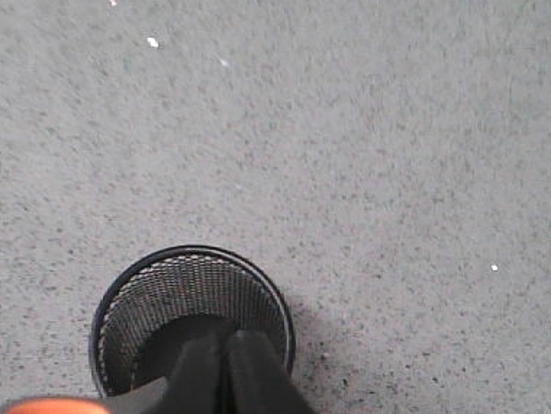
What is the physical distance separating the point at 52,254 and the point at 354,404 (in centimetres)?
19.6

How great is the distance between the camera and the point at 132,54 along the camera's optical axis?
19.46 inches

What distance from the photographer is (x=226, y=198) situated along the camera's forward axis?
0.45 metres

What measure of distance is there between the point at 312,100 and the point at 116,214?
15.3cm

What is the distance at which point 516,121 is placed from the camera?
48.6 centimetres

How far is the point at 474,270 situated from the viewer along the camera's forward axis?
0.43m

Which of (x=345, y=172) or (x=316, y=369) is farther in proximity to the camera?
(x=345, y=172)

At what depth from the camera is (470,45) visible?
0.51m

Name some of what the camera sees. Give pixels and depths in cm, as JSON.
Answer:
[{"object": "bucket", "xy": [195, 310], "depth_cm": 36.6}]

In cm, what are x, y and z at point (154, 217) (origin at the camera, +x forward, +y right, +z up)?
(43.8, -7.5, -0.6)

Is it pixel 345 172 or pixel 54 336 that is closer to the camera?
pixel 54 336

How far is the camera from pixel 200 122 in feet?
1.55

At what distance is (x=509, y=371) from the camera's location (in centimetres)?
40.9

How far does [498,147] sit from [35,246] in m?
0.30

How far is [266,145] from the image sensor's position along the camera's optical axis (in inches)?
18.38

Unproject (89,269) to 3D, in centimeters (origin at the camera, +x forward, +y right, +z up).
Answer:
(41.9, -11.2, -3.7)

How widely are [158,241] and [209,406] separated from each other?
34.6 centimetres

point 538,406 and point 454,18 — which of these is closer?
point 538,406
